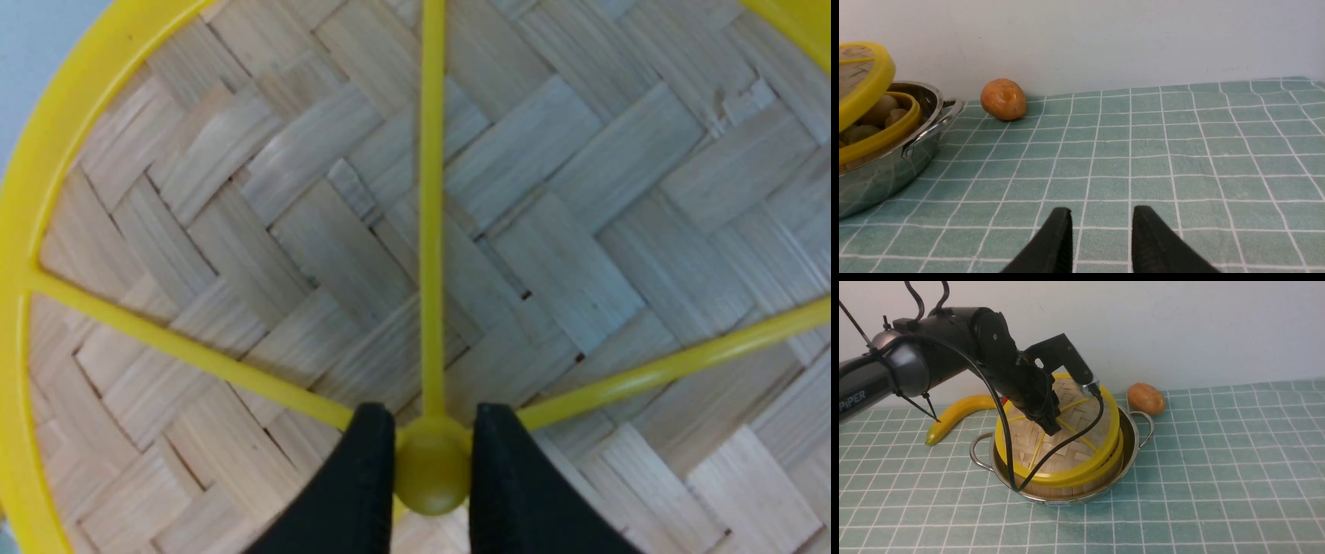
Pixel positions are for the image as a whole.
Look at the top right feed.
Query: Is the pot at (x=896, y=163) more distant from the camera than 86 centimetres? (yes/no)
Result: No
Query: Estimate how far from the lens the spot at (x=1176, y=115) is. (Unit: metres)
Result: 0.501 metres
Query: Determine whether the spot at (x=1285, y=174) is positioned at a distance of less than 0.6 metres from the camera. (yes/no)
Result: Yes
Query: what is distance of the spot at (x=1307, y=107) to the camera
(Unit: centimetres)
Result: 48.4 centimetres
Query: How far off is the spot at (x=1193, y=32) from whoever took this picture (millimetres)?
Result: 523 millimetres
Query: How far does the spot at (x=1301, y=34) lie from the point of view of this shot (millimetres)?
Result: 513 millimetres
